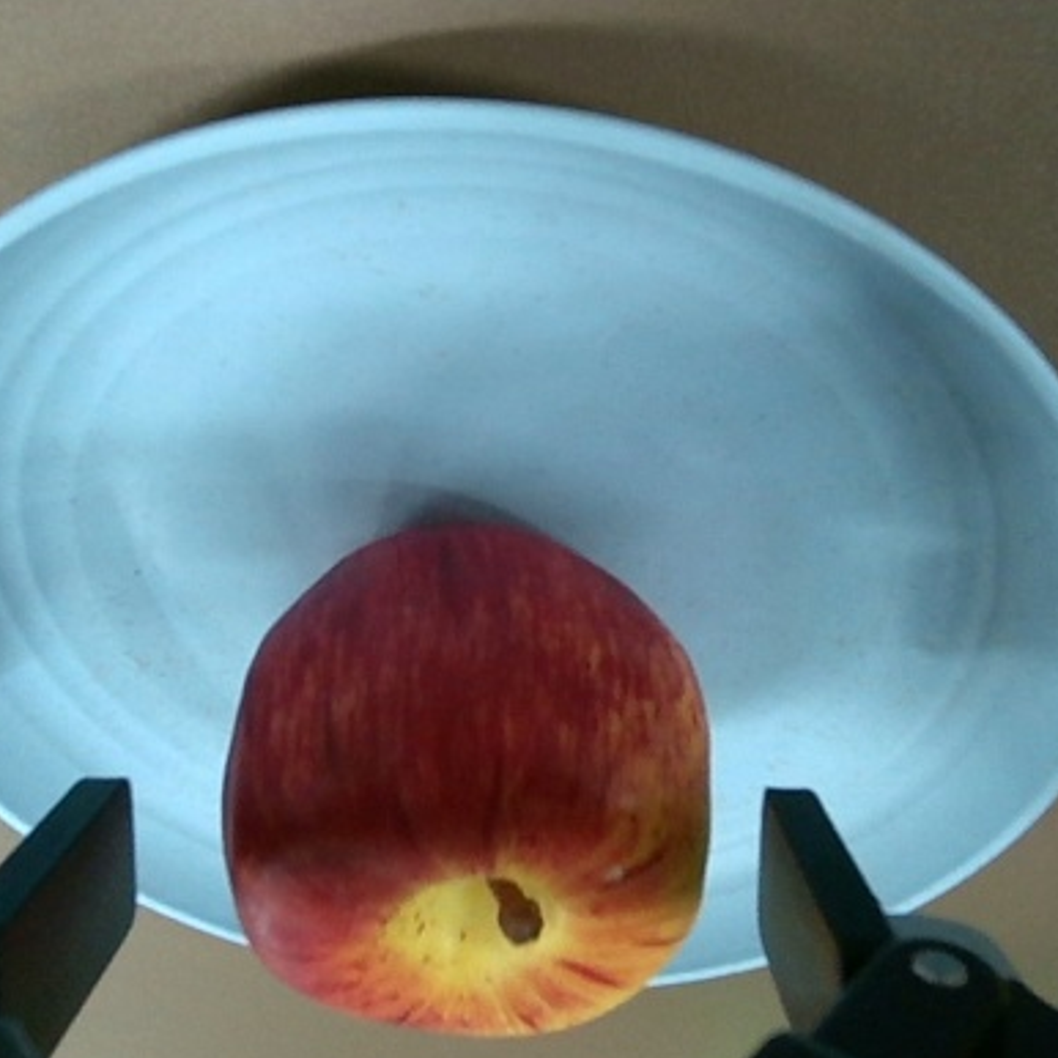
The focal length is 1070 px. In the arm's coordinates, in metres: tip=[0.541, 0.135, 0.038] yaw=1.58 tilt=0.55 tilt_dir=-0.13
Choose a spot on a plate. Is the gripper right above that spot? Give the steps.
Plate: pixel (278, 333)
Going straight down, the gripper lands at: (449, 849)
Gap right in the picture ≈ -0.026 m
Gap up in the picture ≈ 0.068 m
Picture right, in the arm's axes = (cos(yaw), sin(yaw)) = (cos(1.58), sin(1.58)) = (-0.009, 1.000)
Picture up, in the arm's axes = (-sin(yaw), cos(yaw)) = (-1.000, -0.009)
Move = gap right × picture right + gap up × picture up = -0.026 × (-0.009, 1.000) + 0.068 × (-1.000, -0.009) = (-0.068, -0.027) m
Target = tip + move = (0.541, 0.135) + (-0.068, -0.027) = (0.473, 0.108) m
Distance to move = √((-0.068)² + (-0.027)²) = 0.073 m
Lined up (within 0.02 m)? 0.073 ≥ 0.02, so no
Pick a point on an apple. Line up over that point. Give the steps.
Apple: pixel (467, 793)
Going straight down, the gripper lands at: (449, 849)
Gap right in the picture ≈ 0.006 m
Gap up in the picture ≈ 0.039 m
Picture right, in the arm's axes = (cos(yaw), sin(yaw)) = (cos(1.58), sin(1.58)) = (-0.009, 1.000)
Picture up, in the arm's axes = (-sin(yaw), cos(yaw)) = (-1.000, -0.009)
Move = gap right × picture right + gap up × picture up = 0.006 × (-0.009, 1.000) + 0.039 × (-1.000, -0.009) = (-0.039, 0.006) m
Target = tip + move = (0.541, 0.135) + (-0.039, 0.006) = (0.502, 0.141) m
Distance to move = √((-0.039)² + 0.006²) = 0.039 m
Lined up already (within 0.02 m)? 0.039 ≥ 0.02, so no
